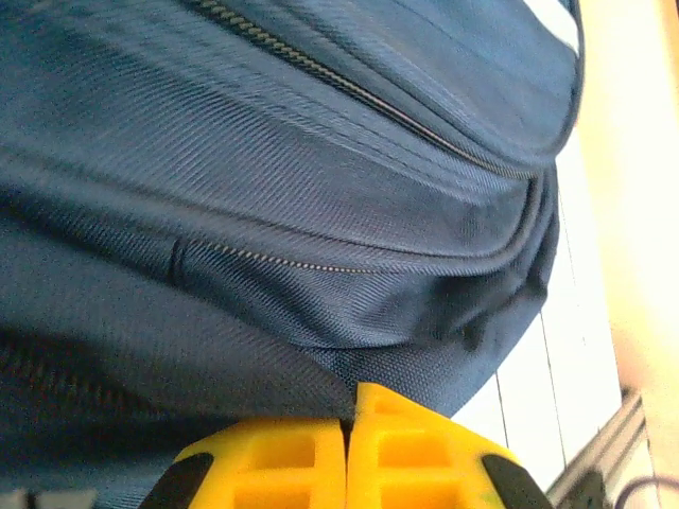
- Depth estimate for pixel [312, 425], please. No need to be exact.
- 7 centimeters.
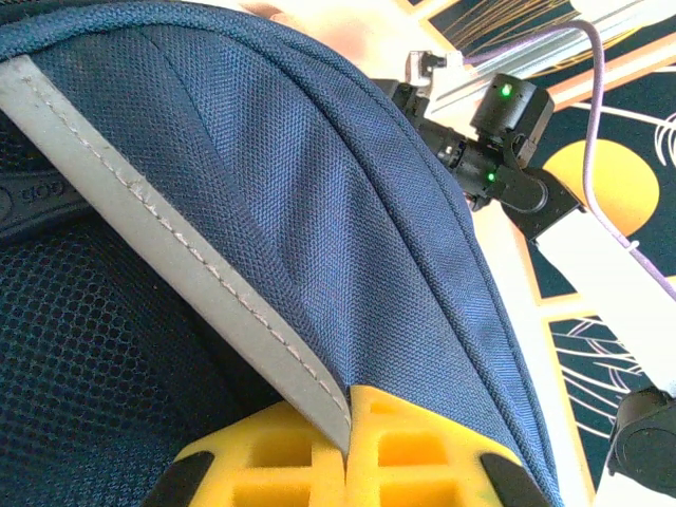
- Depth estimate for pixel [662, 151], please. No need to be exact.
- 63 centimeters.
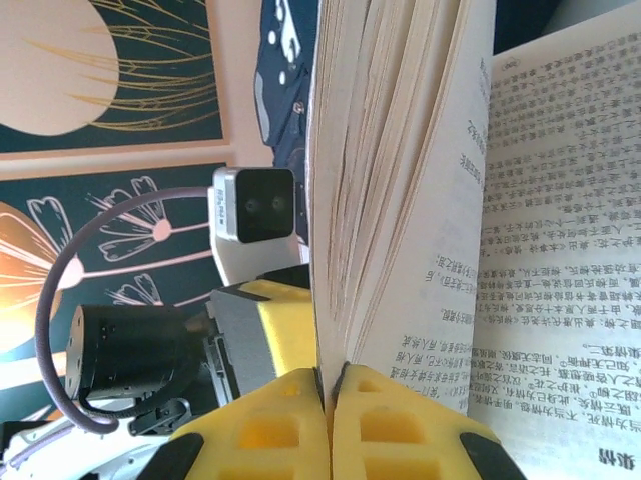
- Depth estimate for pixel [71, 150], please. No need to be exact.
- 67 centimeters.
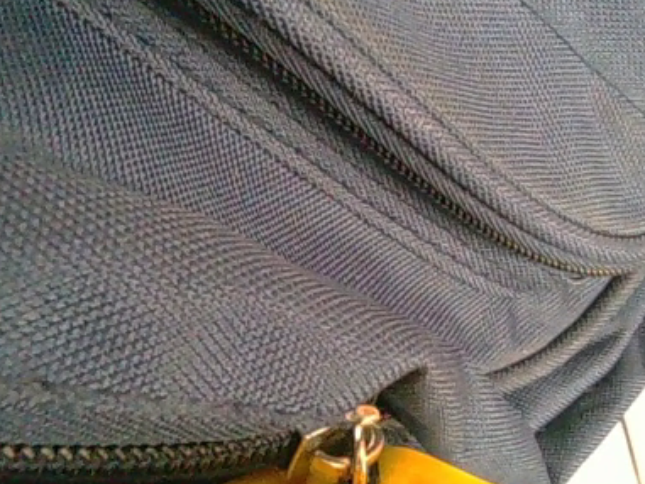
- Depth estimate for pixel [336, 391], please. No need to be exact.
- 9 centimeters.
